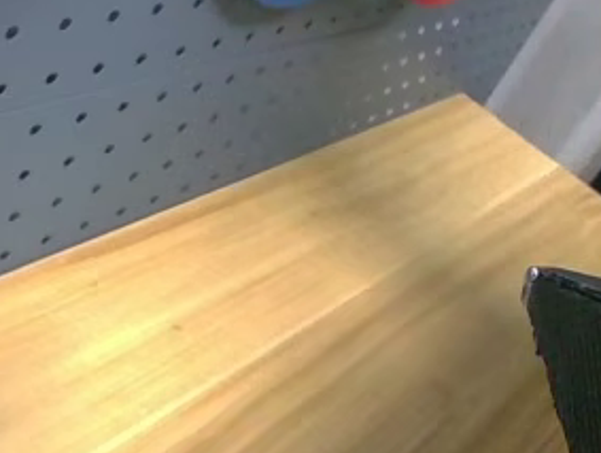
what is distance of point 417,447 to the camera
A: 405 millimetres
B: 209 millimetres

A

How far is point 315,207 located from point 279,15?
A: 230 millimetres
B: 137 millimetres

B

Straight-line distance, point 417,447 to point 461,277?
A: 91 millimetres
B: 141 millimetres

B

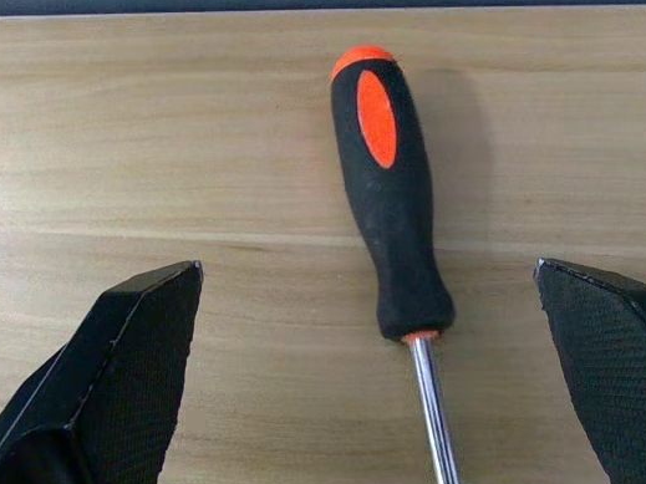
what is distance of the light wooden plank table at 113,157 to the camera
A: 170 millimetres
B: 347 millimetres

A

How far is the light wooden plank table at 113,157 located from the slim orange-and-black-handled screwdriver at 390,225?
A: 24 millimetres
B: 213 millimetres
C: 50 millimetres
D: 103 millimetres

D

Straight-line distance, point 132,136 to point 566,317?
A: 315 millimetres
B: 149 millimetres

B

